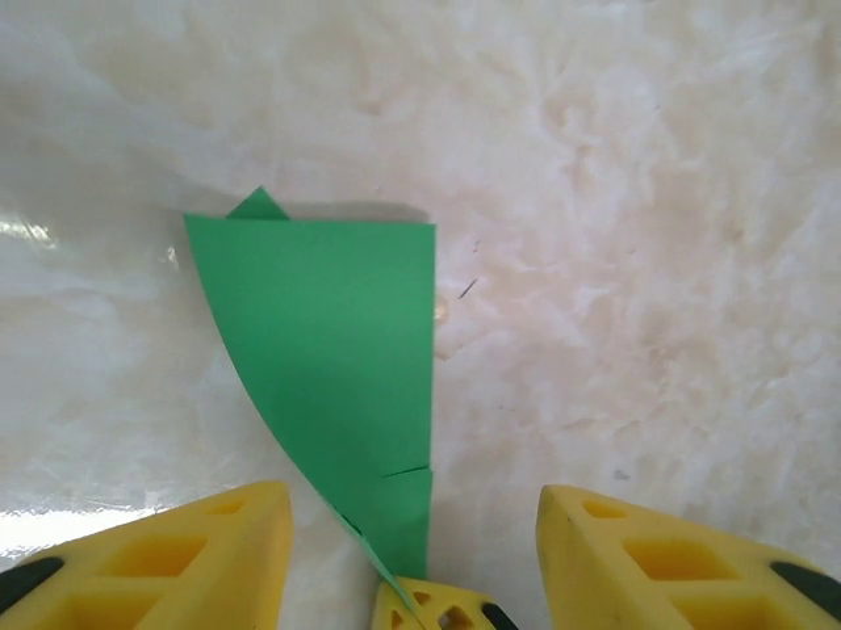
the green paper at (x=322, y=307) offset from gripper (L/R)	0.032 metres left.
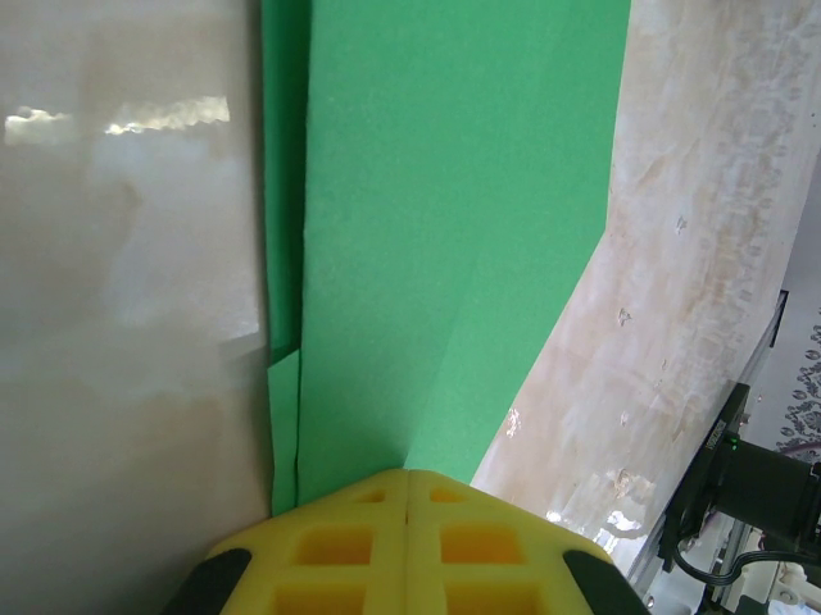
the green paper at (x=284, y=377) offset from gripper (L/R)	0.016 metres left.
